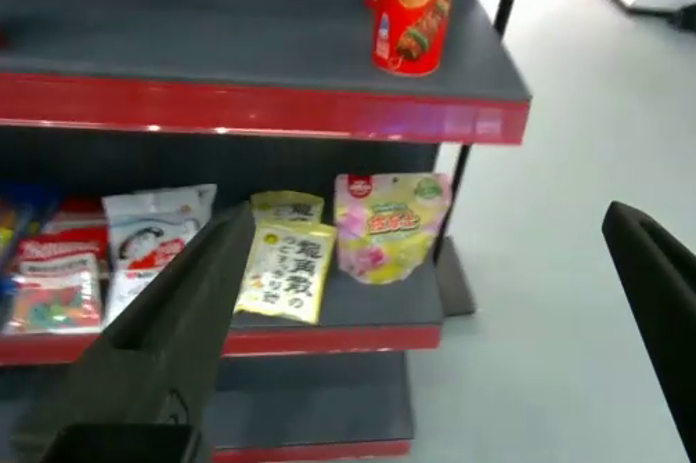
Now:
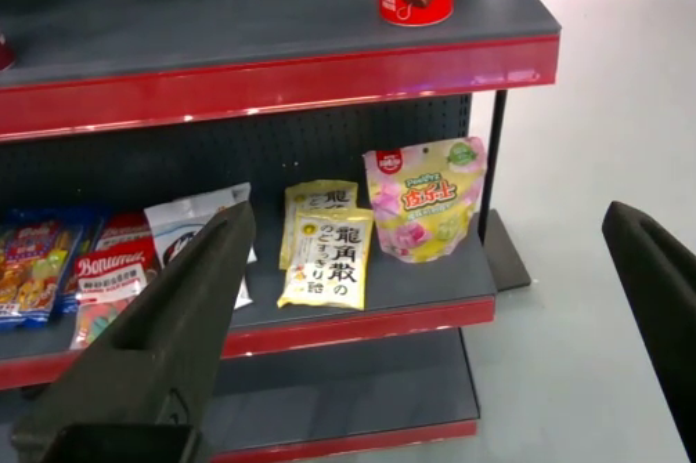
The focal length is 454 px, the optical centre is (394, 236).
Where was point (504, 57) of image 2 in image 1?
[479, 115]
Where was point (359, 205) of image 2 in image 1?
[322, 221]
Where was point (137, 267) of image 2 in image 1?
[89, 256]
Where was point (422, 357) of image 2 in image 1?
[365, 374]
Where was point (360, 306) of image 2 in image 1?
[313, 320]
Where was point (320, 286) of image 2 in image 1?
[276, 297]
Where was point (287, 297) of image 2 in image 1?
[241, 304]
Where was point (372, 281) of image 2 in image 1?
[328, 297]
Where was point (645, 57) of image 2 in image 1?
[604, 111]
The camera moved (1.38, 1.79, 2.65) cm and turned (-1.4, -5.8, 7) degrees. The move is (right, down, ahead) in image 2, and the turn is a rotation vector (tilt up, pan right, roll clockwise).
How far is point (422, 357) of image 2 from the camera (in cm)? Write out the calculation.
Same point in image 1: (365, 374)
Lens distortion: small
With the camera's turn undone = (365, 374) rotated by (1.4, 5.8, -7) degrees = (427, 362)
Shift in x = 427 − 422 = 5 px, too small to triangulate
Estimated depth ≈ 107.7 cm
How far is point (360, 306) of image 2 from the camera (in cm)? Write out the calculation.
Same point in image 1: (313, 320)
Lens distortion: small
With the camera's turn undone = (313, 320) rotated by (1.4, 5.8, -7) degrees = (370, 314)
Shift in x = 370 − 360 = 10 px
Pixels from centre = 370 − 394 = -24 px
Depth = (focal length × move right − pixels from centre × move ahead) ÷ shift = (454 × 1.38 − (-24) × 2.65) ÷ 10 = (626.52 − (-63.6)) ÷ 10 = 690.12 ÷ 10 = 69.0 cm
